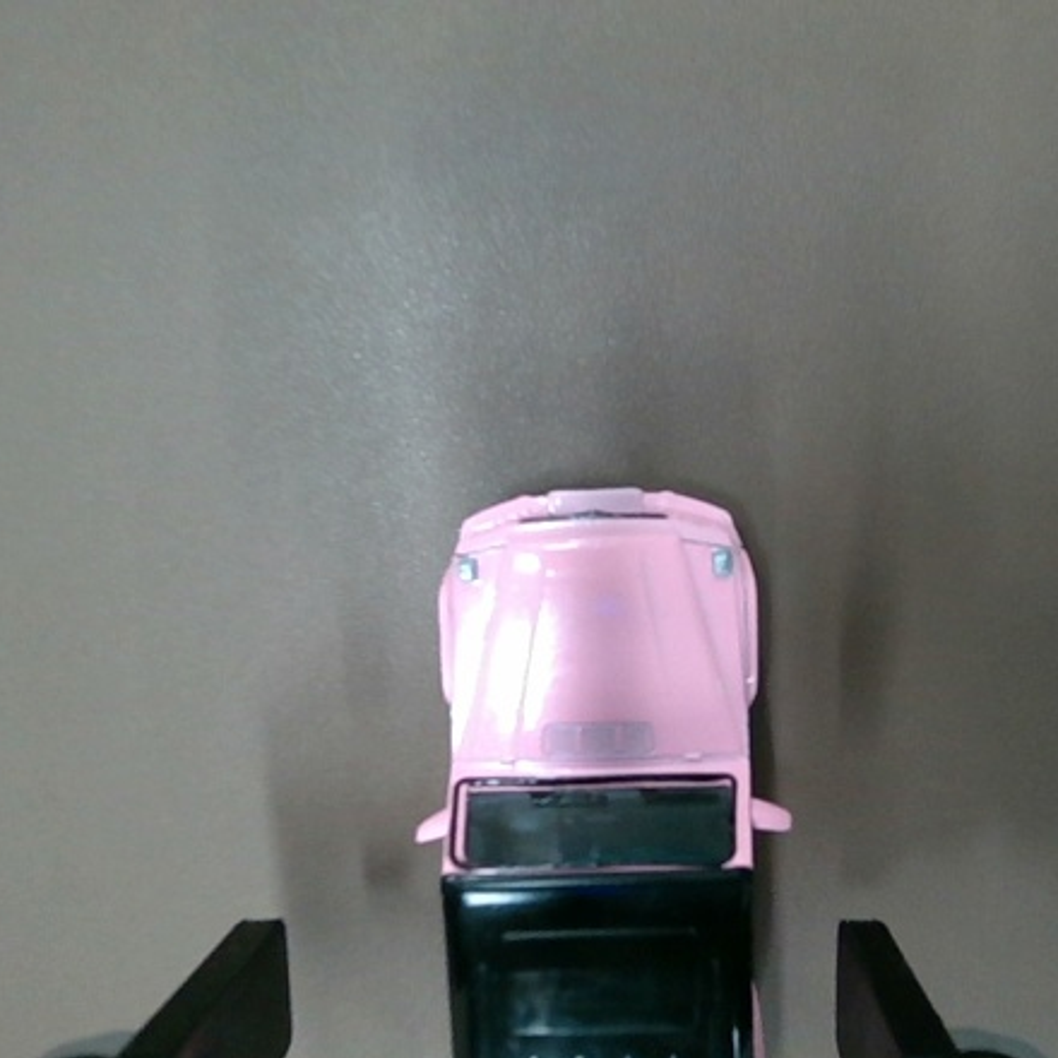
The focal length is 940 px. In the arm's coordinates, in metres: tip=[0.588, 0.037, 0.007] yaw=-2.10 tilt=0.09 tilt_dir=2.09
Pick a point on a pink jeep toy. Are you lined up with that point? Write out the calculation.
Pink jeep toy: pixel (604, 797)
Spot straight below the gripper: (564, 939)
Gap right in the image ≈ 0.009 m
Gap up in the image ≈ 0.038 m
Image right, in the arm's axes = (cos(yaw), sin(yaw)) = (cos(-2.10), sin(-2.10)) = (-0.505, -0.863)
Image up, in the arm's axes = (-sin(yaw), cos(yaw)) = (0.863, -0.505)
Move = gap right × image right + gap up × image up = 0.009 × (-0.505, -0.863) + 0.038 × (0.863, -0.505) = (0.028, -0.027) m
Target = tip + move = (0.588, 0.037) + (0.028, -0.027) = (0.616, 0.010) m
Distance to move = √(0.028² + (-0.027)²) = 0.039 m
Lined up (within 0.02 m)? 0.039 ≥ 0.02, so no
